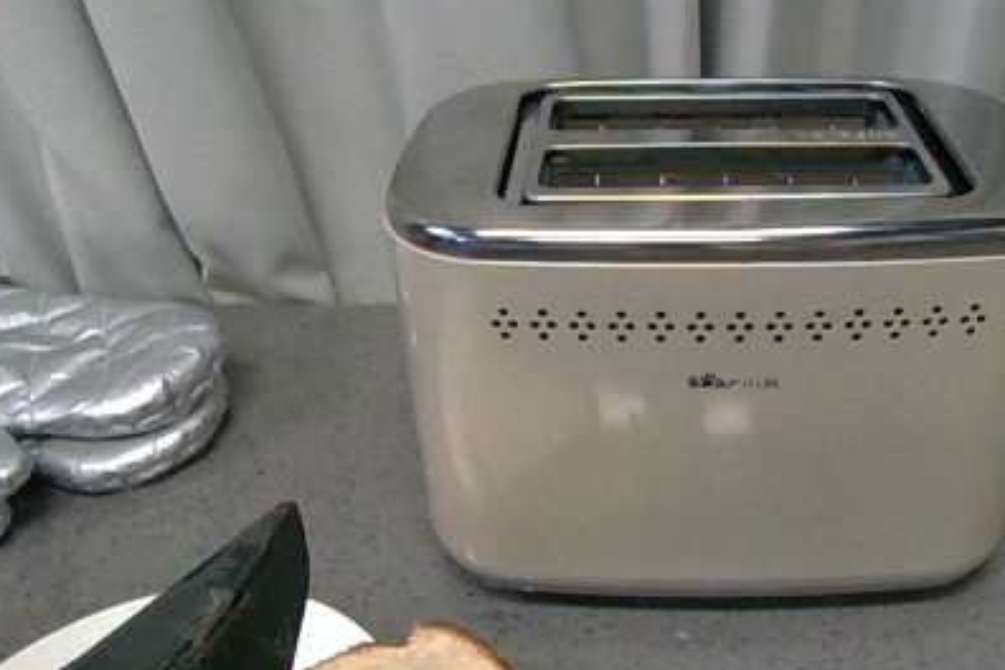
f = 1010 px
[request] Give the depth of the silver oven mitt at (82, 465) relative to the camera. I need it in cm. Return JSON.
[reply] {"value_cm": 48.5}
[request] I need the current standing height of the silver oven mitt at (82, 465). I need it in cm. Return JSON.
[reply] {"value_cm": 2.3}
